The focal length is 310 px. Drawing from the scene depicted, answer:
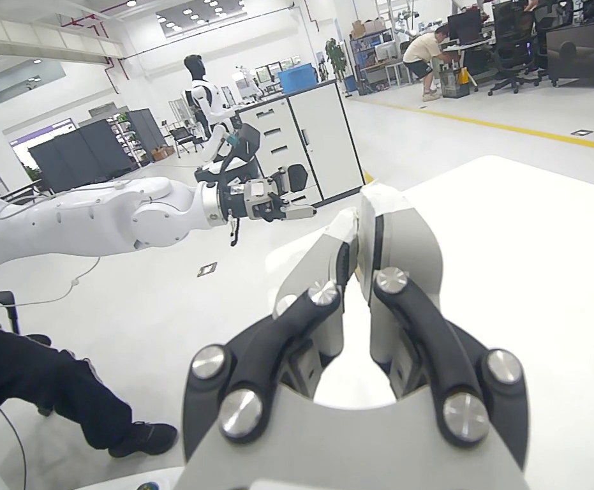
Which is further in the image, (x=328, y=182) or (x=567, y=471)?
(x=328, y=182)

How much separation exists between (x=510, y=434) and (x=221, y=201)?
48.2 cm

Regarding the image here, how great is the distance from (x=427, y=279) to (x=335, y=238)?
3.2 centimetres

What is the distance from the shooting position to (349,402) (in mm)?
342

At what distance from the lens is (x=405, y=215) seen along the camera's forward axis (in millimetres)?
94

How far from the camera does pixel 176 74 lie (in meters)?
5.42

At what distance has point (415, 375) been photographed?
7.5 centimetres

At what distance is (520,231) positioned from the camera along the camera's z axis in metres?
0.42

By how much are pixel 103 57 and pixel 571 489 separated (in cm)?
729.8

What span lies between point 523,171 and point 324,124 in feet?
4.60

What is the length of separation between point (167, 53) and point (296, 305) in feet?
21.76

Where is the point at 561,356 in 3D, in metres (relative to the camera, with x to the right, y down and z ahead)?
(0.252, 0.109, 0.274)

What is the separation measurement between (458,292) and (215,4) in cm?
651.6

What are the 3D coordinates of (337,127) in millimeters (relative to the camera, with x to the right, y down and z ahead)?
(237, -719, 1786)

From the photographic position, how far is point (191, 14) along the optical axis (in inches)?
200.06

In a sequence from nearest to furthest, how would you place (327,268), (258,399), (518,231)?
(258,399), (327,268), (518,231)

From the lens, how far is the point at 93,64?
17.400ft

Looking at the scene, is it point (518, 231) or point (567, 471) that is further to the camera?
point (518, 231)

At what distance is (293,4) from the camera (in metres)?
4.96

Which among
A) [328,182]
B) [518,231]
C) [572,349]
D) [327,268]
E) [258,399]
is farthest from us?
[328,182]

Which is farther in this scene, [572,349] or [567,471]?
[572,349]

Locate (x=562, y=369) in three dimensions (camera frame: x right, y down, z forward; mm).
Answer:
(244, 118, 266)

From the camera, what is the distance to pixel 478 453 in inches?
2.05
